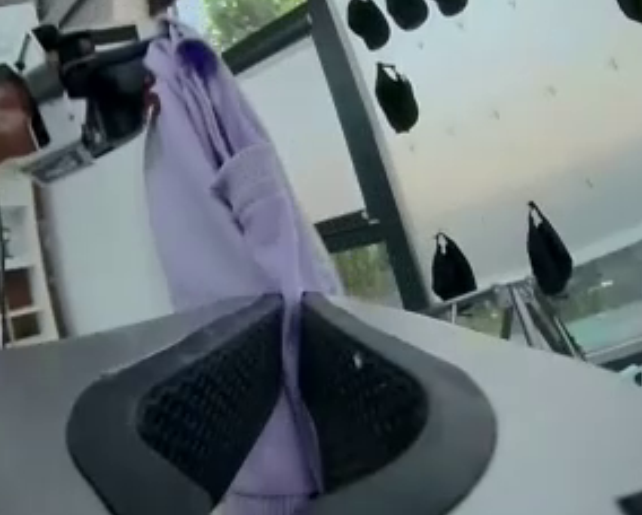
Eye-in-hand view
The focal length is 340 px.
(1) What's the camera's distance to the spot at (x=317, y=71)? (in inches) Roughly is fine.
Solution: About 46 in.
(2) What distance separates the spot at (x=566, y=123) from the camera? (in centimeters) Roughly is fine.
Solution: Close to 90 cm.
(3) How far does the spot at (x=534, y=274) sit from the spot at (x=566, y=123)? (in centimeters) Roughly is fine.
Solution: Looks like 48 cm.
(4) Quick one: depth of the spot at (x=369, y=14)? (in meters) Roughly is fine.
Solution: It's about 1.02 m away.
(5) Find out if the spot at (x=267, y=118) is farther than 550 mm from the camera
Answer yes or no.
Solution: yes
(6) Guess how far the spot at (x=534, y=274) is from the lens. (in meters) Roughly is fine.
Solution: 1.05 m.
